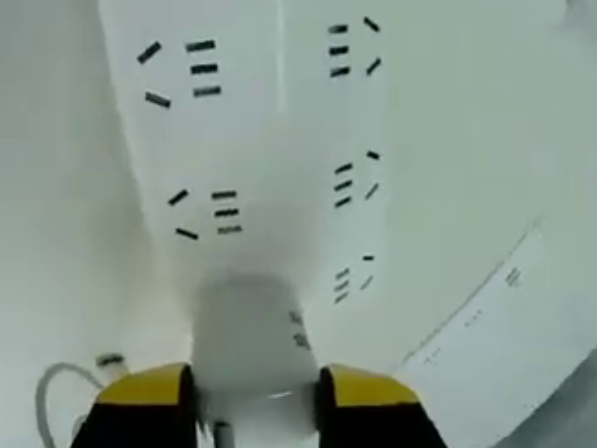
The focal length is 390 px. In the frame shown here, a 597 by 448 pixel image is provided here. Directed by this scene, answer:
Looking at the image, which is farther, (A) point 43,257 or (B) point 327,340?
(B) point 327,340

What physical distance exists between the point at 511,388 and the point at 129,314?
48.4cm

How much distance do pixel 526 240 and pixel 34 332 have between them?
0.308 metres

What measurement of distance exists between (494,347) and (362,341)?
0.586 feet

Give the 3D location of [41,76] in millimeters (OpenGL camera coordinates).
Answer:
(-85, 48, -103)

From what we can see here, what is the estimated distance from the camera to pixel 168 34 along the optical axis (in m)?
0.097

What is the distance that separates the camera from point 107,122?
0.392 ft

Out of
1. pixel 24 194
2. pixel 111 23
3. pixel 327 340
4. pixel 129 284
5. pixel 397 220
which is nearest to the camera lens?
pixel 111 23

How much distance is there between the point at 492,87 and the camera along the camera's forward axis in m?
0.170

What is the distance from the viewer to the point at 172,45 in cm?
9.9

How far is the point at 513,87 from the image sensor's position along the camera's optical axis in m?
0.174

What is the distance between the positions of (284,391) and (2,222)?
0.122m

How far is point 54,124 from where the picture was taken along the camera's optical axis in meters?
0.112

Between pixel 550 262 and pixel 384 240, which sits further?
pixel 550 262

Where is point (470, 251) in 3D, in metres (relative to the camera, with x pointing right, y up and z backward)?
(0.107, -0.018, -0.226)

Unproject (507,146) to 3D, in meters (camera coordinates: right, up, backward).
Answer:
(0.118, 0.041, -0.193)

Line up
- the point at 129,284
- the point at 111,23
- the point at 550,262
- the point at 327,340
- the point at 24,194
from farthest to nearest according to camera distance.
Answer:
the point at 550,262 → the point at 327,340 → the point at 129,284 → the point at 24,194 → the point at 111,23

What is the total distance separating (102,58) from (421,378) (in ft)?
1.012

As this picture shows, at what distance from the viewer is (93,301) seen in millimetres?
154

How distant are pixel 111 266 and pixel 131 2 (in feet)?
0.342

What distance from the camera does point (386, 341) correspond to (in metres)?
0.242

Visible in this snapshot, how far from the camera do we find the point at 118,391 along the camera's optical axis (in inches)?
3.47
